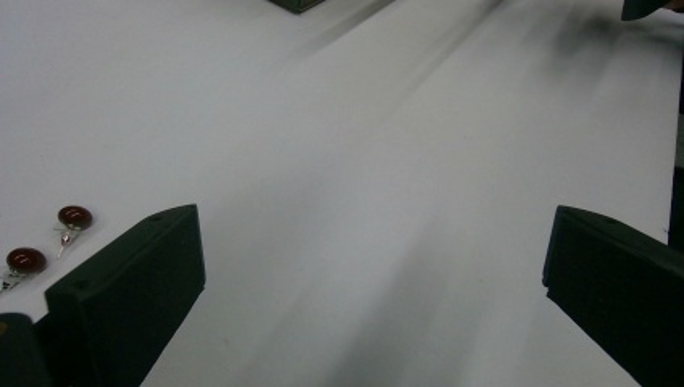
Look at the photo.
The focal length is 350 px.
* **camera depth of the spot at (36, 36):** 0.213 m
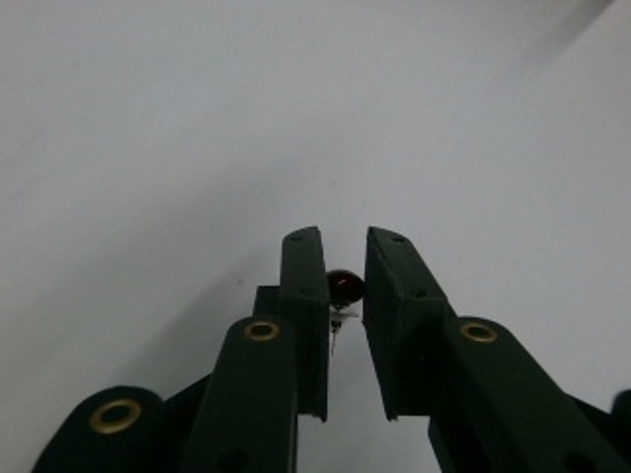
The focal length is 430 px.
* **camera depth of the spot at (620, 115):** 0.191 m
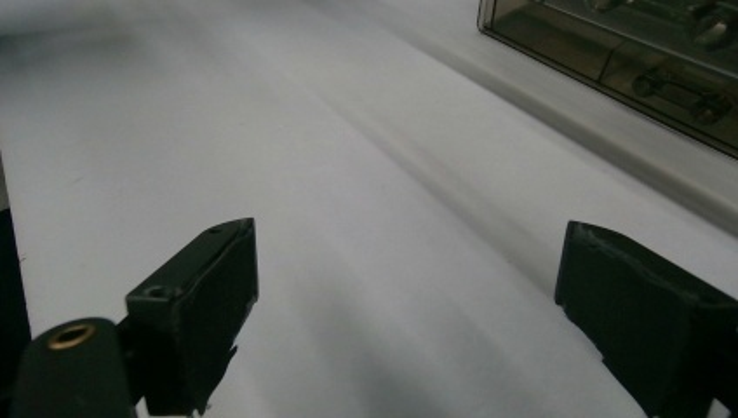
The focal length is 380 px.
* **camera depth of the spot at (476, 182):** 0.168 m
